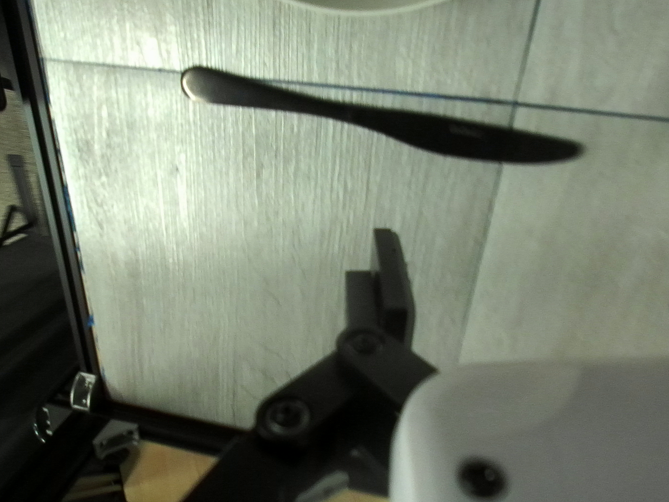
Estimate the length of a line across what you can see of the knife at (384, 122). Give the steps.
True span ≈ 24.0 cm
Edges: (181, 82), (569, 160)
Span in pixels = √((569 - 181)² + (160 - 82)²) = 396 px
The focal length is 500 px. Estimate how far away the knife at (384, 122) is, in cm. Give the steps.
Distance = focal length · true span / span in pixels = 500 · 24.0 / 396 = 30.3 cm
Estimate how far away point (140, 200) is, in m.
0.37
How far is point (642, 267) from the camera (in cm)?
30.5
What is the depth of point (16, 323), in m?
1.17
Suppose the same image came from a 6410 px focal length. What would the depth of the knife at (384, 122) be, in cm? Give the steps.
Distance = focal length · true span / span in pixels = 6410 · 24.0 / 396 = 388.5 cm
